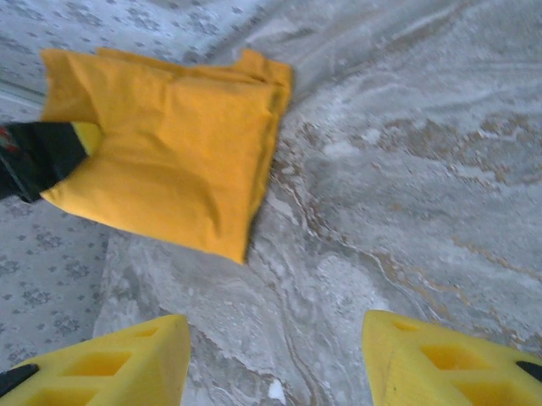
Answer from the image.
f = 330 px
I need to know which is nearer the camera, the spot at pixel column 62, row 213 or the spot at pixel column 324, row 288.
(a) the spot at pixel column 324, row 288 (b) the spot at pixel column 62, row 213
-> a
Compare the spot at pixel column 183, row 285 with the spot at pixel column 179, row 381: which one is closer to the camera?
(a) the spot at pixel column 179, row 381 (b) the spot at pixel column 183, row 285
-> a
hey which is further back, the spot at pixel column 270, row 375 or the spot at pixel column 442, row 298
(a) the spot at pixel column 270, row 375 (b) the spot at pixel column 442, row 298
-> a
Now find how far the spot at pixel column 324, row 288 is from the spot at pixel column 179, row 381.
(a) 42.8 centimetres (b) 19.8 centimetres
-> b
